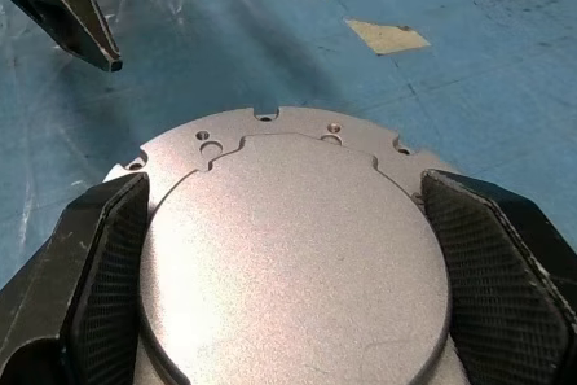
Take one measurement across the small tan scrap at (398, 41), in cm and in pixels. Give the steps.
Actual size ≈ 3.0 cm
Edge pixels: (357, 36), (428, 45)
Size in the image = √((428 − 357)² + (45 − 36)²) = 72 px
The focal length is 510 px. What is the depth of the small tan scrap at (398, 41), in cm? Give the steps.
Depth = focal length × actual size / size in the image = 510 × 3.0 / 72 = 21.2 cm
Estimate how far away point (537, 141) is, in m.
0.173
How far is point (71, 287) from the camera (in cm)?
6.6
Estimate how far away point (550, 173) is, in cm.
16.3
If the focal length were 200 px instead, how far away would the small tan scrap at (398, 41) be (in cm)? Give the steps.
Depth = focal length × actual size / size in the image = 200 × 3.0 / 72 = 8.3 cm
